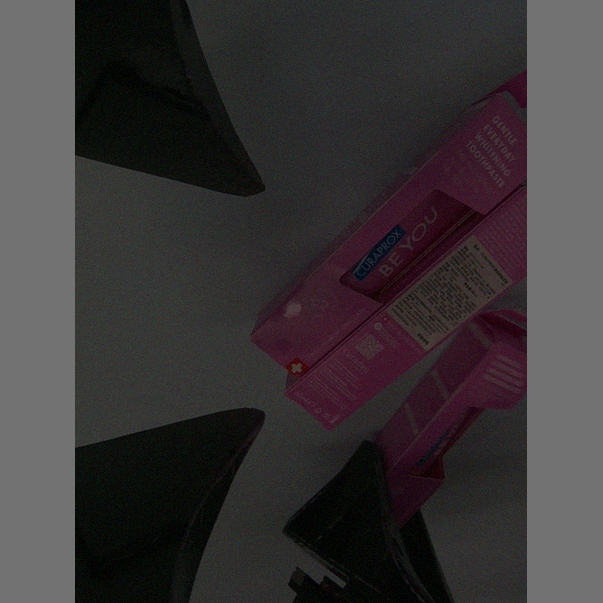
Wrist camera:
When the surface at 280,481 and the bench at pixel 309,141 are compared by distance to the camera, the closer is the bench at pixel 309,141.
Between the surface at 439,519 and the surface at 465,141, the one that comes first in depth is the surface at 465,141.
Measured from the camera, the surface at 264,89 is 177 mm away.
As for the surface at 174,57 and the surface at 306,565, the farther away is the surface at 306,565.
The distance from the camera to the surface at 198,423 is 133 mm.
